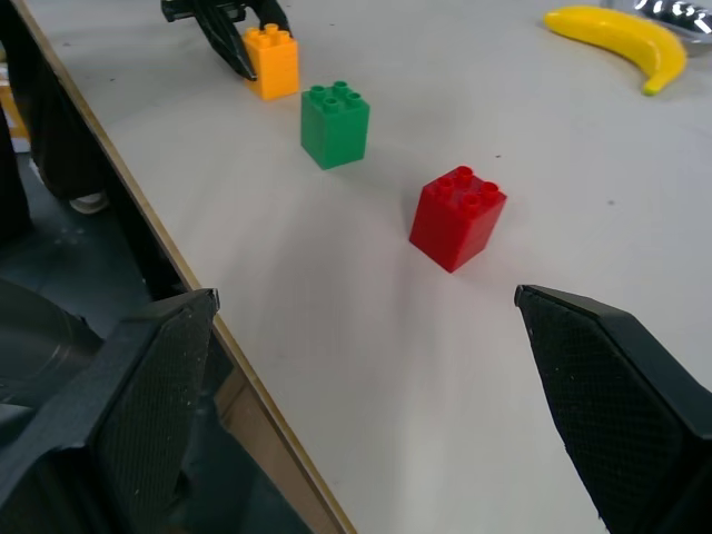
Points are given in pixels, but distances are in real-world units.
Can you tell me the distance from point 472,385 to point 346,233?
10.6 centimetres

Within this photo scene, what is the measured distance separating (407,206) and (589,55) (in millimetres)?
330

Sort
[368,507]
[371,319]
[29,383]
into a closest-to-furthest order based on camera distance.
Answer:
[368,507] < [371,319] < [29,383]

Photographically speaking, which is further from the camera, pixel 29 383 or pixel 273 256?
pixel 29 383

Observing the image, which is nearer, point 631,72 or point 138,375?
point 138,375

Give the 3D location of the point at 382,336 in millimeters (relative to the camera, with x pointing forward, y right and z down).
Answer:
(204, 15, 33)

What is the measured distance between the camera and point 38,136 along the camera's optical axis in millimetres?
1074

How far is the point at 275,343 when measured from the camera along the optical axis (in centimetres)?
19.8

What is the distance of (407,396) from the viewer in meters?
0.185

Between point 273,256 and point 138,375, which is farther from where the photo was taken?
point 273,256

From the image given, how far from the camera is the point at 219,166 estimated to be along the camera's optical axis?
278mm

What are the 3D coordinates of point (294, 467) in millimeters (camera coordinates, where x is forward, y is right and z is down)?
(174, -22, 81)

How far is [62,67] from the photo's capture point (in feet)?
1.129

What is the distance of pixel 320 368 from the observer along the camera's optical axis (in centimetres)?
19.1

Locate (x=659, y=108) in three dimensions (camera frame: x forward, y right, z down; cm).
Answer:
(37.4, 26.7, -13.4)

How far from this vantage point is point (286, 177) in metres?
0.275

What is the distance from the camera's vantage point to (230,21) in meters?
0.326

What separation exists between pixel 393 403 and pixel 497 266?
0.331ft

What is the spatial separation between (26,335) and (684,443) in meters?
0.488

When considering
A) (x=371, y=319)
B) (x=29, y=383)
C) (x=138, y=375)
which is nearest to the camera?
(x=138, y=375)

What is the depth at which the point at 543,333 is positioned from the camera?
0.093 m

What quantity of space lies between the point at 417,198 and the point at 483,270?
2.52 inches

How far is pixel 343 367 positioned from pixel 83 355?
390 millimetres
